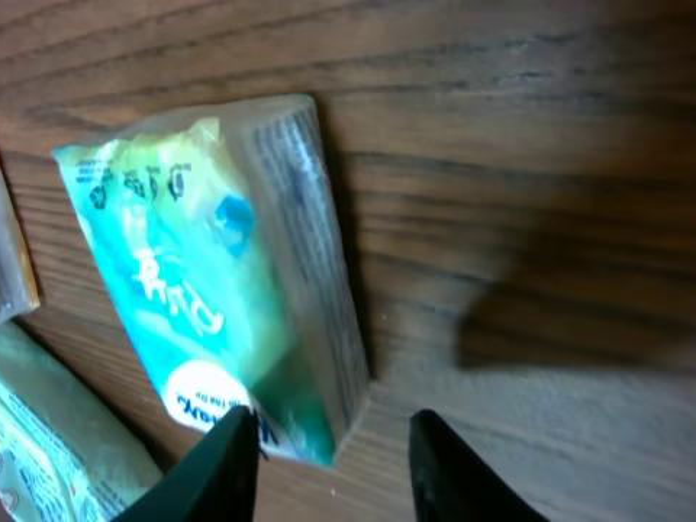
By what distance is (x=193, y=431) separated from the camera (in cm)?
16.8

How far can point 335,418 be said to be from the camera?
98 millimetres

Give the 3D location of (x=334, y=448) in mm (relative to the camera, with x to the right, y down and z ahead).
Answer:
(-3, 39, 98)

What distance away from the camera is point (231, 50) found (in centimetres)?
9.5

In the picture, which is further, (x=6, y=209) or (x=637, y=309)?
(x=6, y=209)

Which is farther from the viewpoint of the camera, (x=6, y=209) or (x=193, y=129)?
(x=6, y=209)

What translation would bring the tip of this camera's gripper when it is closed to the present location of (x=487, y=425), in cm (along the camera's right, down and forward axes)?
(3.4, 0.3, 1.3)

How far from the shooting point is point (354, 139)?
0.301 feet

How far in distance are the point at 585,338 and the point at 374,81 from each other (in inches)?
2.42

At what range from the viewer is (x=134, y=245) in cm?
9.1

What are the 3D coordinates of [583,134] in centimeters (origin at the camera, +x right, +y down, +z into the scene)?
(3.7, -2.0, 7.4)

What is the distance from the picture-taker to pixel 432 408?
113 millimetres

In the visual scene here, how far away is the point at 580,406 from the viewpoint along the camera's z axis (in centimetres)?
9.5

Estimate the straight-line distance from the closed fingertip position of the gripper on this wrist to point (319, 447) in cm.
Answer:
0.5

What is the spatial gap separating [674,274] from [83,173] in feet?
0.355

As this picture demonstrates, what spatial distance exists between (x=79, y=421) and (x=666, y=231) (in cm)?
19.7

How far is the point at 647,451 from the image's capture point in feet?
0.304

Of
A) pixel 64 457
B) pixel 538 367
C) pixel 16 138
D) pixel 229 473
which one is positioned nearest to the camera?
pixel 229 473

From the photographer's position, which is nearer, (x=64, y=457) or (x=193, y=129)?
(x=193, y=129)

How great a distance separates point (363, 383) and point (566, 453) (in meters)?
0.046

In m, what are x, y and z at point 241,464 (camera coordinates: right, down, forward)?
(-0.018, 0.035, 0.080)

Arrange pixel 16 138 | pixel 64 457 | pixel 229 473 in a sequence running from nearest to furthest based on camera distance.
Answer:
1. pixel 229 473
2. pixel 16 138
3. pixel 64 457

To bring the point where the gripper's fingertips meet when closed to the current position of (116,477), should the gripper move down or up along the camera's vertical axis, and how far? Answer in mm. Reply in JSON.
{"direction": "down", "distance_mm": 45}

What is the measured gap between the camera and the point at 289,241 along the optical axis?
0.084 m

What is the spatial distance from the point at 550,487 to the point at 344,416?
0.166 ft

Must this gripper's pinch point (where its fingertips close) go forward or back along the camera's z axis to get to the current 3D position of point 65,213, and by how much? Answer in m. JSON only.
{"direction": "forward", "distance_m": 0.050}

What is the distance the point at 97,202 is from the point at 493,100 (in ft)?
0.251
